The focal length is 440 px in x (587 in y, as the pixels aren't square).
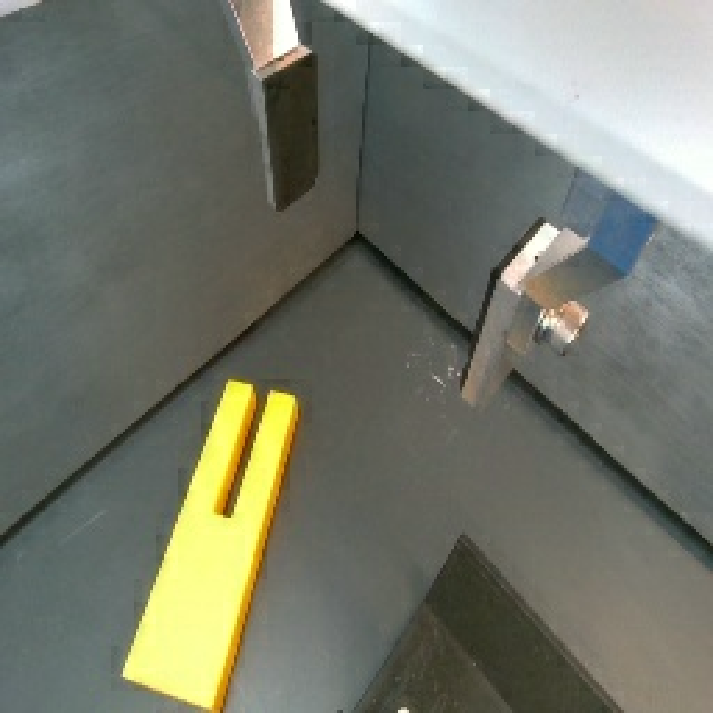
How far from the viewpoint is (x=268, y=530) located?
0.28 m

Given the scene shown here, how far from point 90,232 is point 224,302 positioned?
0.319 feet

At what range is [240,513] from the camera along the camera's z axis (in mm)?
271

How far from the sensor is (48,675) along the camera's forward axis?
9.70 inches

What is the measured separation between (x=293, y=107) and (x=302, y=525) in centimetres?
20.1

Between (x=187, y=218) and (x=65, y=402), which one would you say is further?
(x=187, y=218)

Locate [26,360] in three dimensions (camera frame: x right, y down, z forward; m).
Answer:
(-0.208, 0.000, 0.279)

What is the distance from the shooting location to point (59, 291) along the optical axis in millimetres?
286

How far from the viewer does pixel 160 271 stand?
31.9 cm

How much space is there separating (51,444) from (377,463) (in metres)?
0.22

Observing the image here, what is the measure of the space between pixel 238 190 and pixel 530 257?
0.28 m

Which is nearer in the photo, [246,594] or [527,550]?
[246,594]

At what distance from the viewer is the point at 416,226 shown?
0.38 m

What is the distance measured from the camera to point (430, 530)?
288mm

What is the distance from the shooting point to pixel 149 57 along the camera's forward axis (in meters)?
0.31

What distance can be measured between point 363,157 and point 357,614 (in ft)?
0.97

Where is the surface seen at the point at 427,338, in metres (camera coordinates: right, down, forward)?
(0.066, -0.013, 0.362)

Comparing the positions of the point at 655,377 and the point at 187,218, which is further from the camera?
the point at 187,218

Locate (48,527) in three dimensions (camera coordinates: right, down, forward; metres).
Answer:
(-0.198, 0.083, 0.285)

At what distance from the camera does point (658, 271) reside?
29.1cm

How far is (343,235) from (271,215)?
7.1 centimetres
